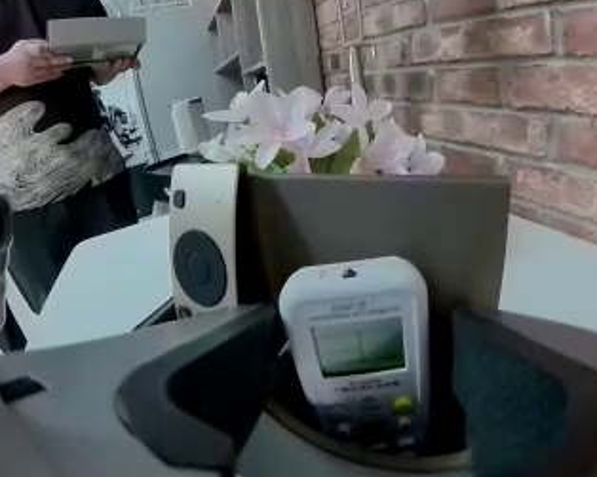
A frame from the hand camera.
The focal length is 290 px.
[request] Is the surface at (337,409) further back in the scene than the surface at (177,75)? Answer in JSON.
[reply] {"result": false}
[request] What's the depth of the small screen at (354,352) in this frame (mm)? A rough figure will do. Answer in JSON.
[reply] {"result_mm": 100}
[request] What's the spatial distance between the small screen at (354,352) and the surface at (177,75) (mm)? A rough figure will do. Answer in JSON.
[reply] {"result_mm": 1875}
[request] Looking at this photo, is the surface at (225,189) farther from the camera than the surface at (569,303)? Answer in JSON.
[reply] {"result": false}
[request] farther from camera: the surface at (343,170) or the surface at (314,236)? Answer in JSON.
[reply] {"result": "surface at (343,170)"}
